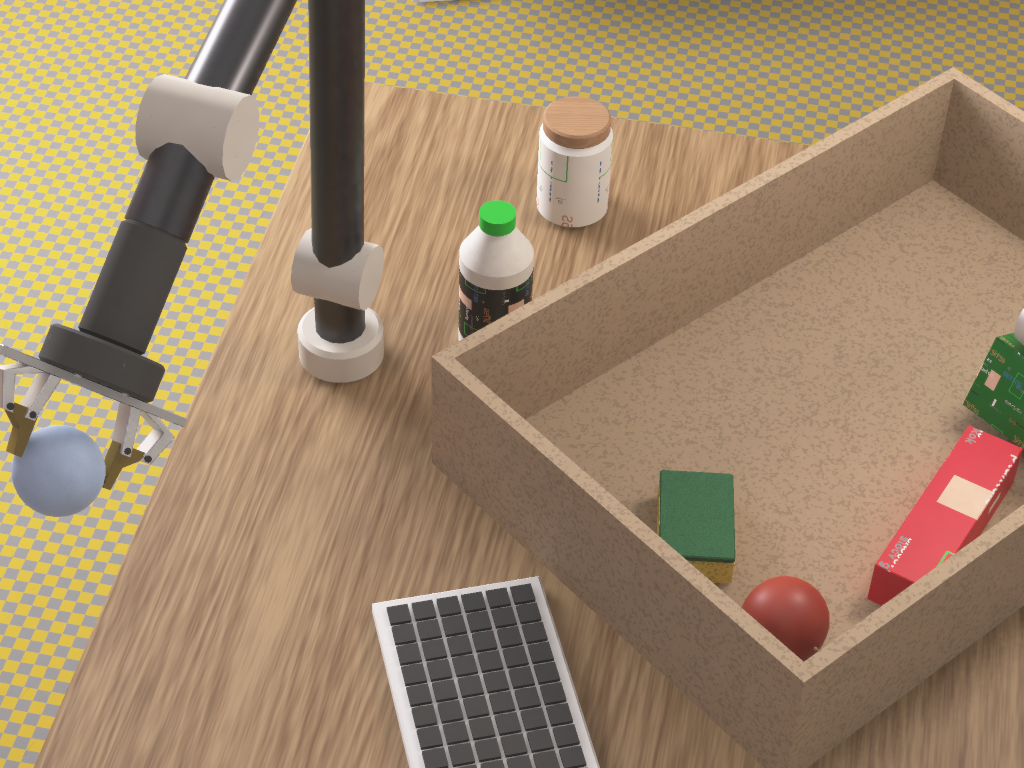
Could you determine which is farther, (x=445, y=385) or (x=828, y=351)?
(x=828, y=351)

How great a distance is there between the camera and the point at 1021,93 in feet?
10.389

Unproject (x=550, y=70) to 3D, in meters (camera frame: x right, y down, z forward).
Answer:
(0.058, -0.470, 3.178)

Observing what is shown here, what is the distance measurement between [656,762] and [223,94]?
56.8cm

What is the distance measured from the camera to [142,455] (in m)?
1.327

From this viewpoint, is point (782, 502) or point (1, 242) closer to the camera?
point (782, 502)

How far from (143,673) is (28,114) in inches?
66.45

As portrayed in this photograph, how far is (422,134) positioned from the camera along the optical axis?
79.28 inches

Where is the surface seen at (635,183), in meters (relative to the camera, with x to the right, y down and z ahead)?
(0.115, -0.186, 1.970)

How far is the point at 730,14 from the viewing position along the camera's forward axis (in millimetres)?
3292

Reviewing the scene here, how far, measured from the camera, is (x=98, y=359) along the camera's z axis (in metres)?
1.275

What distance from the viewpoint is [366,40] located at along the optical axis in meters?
3.221

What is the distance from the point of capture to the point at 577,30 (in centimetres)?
325.2

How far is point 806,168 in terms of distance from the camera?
1815 millimetres

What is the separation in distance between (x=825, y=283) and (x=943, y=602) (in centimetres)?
44.4

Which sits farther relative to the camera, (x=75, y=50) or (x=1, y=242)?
(x=75, y=50)

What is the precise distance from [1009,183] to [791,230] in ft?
0.692
